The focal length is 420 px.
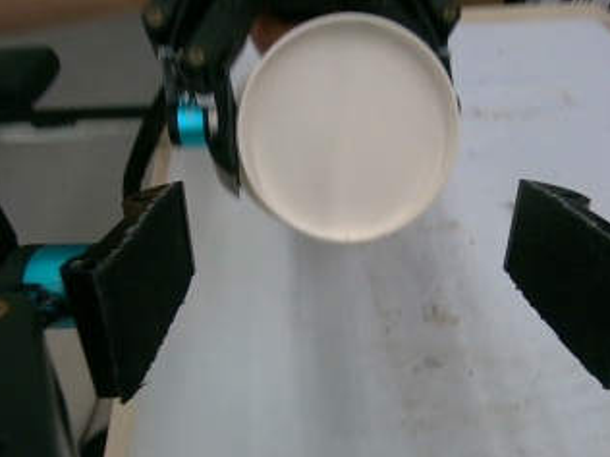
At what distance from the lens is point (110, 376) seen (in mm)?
70

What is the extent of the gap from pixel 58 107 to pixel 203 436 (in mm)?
1689

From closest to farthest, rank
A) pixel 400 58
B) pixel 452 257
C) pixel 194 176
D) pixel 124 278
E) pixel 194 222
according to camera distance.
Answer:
pixel 124 278 < pixel 400 58 < pixel 452 257 < pixel 194 222 < pixel 194 176

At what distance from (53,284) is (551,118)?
42.4 cm

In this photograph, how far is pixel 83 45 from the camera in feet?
6.217

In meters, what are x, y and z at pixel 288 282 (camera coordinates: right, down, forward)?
(-0.010, 0.035, 0.272)

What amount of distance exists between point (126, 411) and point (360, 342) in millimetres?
131

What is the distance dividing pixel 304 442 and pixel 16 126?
174.1cm

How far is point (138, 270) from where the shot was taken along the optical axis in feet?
0.252

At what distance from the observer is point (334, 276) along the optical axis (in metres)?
0.274

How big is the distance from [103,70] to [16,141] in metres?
0.473

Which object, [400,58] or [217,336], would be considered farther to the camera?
[217,336]

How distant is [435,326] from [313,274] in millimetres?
82

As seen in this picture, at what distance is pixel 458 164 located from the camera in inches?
13.47

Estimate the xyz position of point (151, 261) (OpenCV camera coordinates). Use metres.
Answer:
(-0.030, 0.006, 0.082)

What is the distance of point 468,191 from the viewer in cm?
32.1

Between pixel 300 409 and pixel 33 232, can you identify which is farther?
pixel 33 232

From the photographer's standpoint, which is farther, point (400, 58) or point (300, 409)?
point (300, 409)

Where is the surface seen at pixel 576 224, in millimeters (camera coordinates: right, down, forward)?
(53, -1, 79)

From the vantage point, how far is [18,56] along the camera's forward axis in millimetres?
388

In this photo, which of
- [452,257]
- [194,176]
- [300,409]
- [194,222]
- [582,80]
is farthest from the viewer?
[582,80]

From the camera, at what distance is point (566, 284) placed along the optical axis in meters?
0.083

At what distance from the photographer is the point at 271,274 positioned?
276mm
